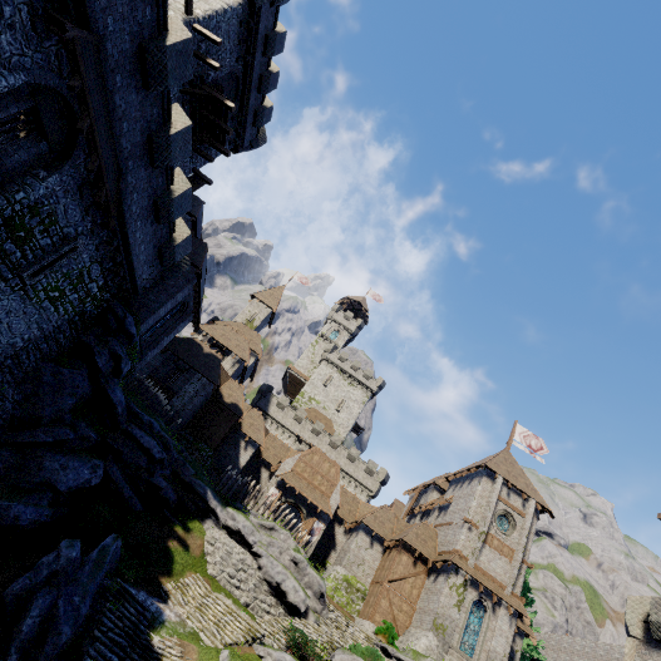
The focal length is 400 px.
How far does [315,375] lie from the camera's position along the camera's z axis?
66198mm

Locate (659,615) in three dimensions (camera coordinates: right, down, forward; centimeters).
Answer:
(1521, 1325, 1961)

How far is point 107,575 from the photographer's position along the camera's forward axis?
58.3 feet

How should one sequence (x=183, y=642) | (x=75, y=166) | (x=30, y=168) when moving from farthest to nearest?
1. (x=183, y=642)
2. (x=75, y=166)
3. (x=30, y=168)

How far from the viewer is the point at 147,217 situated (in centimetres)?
1676

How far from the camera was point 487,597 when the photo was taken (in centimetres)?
3182

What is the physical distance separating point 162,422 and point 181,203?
1504 centimetres

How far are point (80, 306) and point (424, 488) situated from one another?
4002cm

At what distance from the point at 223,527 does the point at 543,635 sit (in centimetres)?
3651

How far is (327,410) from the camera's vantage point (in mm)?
63814

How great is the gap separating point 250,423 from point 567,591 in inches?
3049

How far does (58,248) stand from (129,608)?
15.1 meters

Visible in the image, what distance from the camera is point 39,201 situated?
12.2 meters

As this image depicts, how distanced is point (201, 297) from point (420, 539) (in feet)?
91.0

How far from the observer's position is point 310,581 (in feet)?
89.3

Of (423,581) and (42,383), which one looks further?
(423,581)

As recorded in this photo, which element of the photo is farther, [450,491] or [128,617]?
[450,491]

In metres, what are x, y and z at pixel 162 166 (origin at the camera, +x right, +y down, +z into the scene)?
(-6.50, -6.31, 15.05)

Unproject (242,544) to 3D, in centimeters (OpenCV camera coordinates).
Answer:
(-595, 1431, 2664)

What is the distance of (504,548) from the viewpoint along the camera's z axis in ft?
112

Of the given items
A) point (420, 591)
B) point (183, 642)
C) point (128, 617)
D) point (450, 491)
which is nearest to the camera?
point (128, 617)

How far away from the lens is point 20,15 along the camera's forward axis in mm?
8854

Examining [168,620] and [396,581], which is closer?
[168,620]
